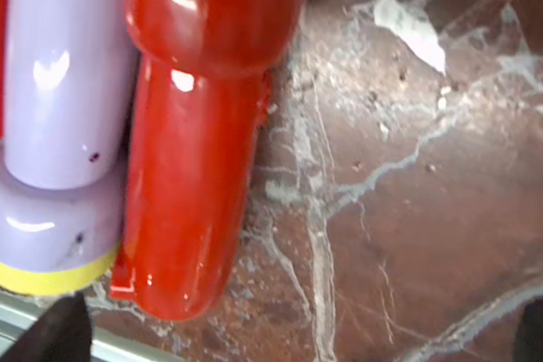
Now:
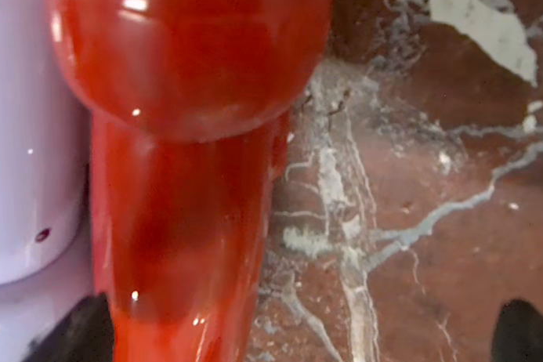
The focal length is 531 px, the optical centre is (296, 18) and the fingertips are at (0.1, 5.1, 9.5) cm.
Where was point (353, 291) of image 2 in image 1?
[316, 235]
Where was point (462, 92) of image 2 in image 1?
[395, 77]
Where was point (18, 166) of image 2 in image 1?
[86, 102]
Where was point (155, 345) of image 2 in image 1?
[167, 246]
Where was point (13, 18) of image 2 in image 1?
out of view
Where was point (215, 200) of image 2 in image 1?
[219, 129]
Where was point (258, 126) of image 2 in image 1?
[252, 74]
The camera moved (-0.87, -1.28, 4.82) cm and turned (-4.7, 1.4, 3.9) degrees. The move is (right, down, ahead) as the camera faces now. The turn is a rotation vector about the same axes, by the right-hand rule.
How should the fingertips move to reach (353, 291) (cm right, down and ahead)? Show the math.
In image 1: (316, 235)
Lens distortion: small
Corrected for the turn = (316, 235) rotated by (4.7, -1.4, -3.9) degrees = (315, 184)
Parallax in y = 184 - 291 = -107 px
Pixels from centre = 184 - 18 = 166 px
Depth = (focal length * move down - pixels from centre * move ahead) / parallax = (531 * (-1.28) - 166 * 4.82) / (-107) = (-679.68 - 800.12) / (-107) = -1479.8 / (-107) = 13.8 cm
Right of the camera ~ 1.5 cm
Down from the camera ~ 6.6 cm
From the fingertips = (right, down, depth) - fingertips = (1.5, 6.6, 13.8) - (0.1, 5.1, 9.5) = (1.4, 1.5, 4.3) cm
Between the fingers? no
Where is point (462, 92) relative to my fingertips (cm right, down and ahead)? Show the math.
In image 1: (395, 77)
Lens distortion: small
Corrected for the turn = (395, 77) rotated by (4.7, -1.4, -3.9) degrees = (383, 27)
Parallax in x = 383 - 462 = -79 px
Pixels from centre = 383 - 296 = 87 px
Depth = (focal length * move right - pixels from centre * move ahead) / parallax = (531 * (-0.87) - 87 * 4.82) / (-79) = (-461.97 - 419.34) / (-79) = -881.31 / (-79) = 11.2 cm
Right of the camera ~ 3.5 cm
Down from the camera ~ 1.4 cm
From the fingertips = (right, down, depth) - fingertips = (3.5, 1.4, 11.2) - (0.1, 5.1, 9.5) = (3.4, -3.7, 1.7) cm
Between the fingers? no
